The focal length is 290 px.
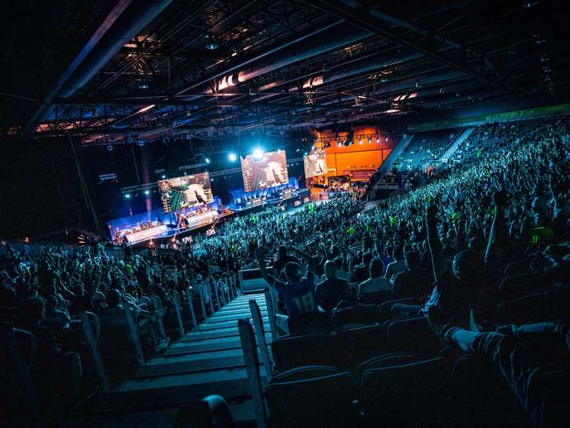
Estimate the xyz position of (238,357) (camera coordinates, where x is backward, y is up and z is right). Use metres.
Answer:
(-3.30, -1.63, -0.53)

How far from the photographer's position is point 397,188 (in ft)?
90.6

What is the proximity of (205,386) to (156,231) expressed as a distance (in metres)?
24.0

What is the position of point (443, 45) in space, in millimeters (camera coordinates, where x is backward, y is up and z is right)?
(-7214, 4110, 3862)

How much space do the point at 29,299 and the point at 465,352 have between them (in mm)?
5385

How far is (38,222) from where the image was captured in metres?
17.6

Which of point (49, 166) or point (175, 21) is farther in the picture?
point (49, 166)

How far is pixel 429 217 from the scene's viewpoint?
244 cm

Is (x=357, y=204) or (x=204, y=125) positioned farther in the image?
(x=357, y=204)

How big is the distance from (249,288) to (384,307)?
8200mm

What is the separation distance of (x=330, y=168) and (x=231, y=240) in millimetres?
24481

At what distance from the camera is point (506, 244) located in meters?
4.24

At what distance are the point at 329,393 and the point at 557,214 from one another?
584 cm

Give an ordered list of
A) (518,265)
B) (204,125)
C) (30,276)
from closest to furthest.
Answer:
(518,265)
(30,276)
(204,125)

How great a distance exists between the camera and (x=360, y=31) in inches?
224

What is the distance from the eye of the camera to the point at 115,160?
73.5 ft

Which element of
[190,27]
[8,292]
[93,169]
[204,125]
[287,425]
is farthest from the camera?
[93,169]

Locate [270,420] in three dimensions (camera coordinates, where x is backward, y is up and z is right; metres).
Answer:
(-2.04, -1.44, -0.10)

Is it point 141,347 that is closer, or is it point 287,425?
point 287,425

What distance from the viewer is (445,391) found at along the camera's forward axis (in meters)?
1.54

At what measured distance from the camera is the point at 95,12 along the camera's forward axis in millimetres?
5596

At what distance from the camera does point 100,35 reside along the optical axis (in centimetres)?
458

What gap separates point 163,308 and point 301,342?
10.9 feet
